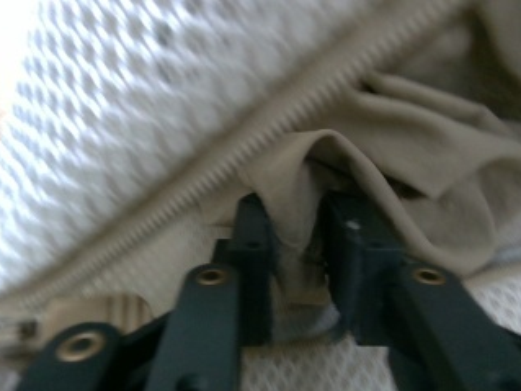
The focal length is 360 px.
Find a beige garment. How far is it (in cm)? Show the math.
Location: (410, 144)
Edges: (318, 131), (467, 274)
Size in pixels = sqrt((467 - 318)^2 + (274 - 131)^2) = 207 px
Actual size ≈ 5.4 cm
Depth = focal length * actual size / size in pixels = 360 * 5.4 / 207 = 9.4 cm
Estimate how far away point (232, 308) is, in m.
0.060
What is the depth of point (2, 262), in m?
0.100
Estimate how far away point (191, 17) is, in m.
0.101
